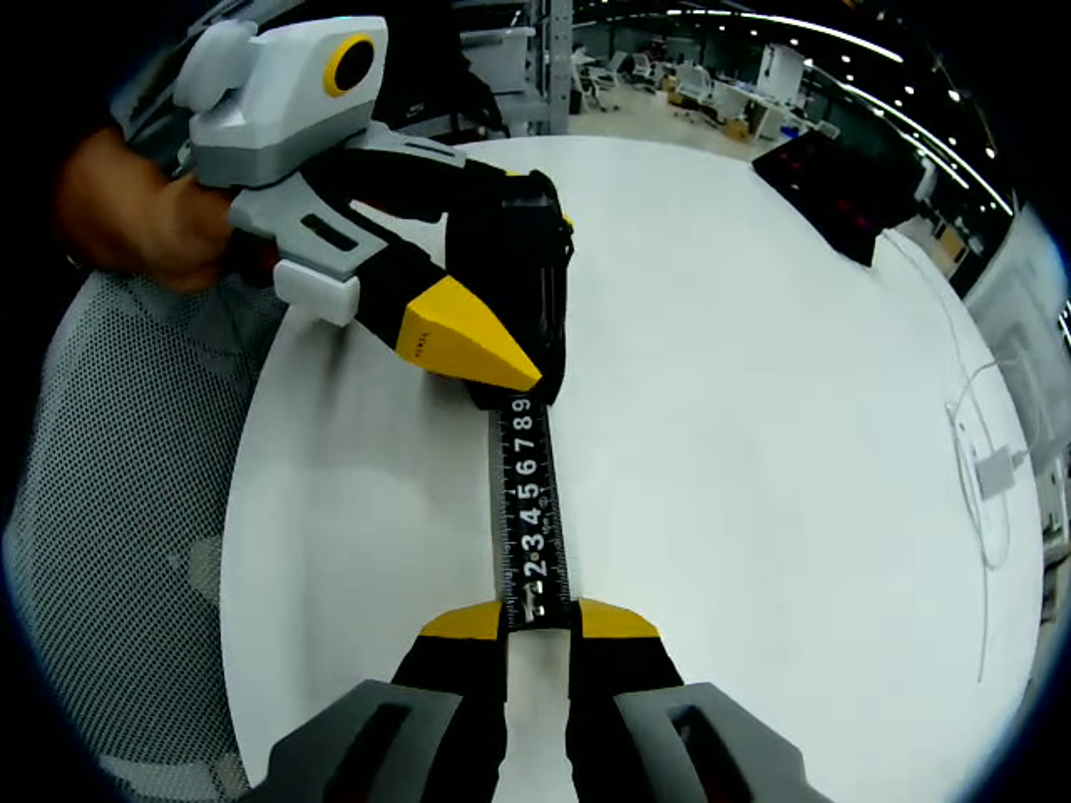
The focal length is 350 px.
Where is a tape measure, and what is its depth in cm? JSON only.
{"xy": [529, 544], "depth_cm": 11.2}
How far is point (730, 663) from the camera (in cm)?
10.7
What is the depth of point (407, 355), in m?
0.112
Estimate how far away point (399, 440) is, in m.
0.158
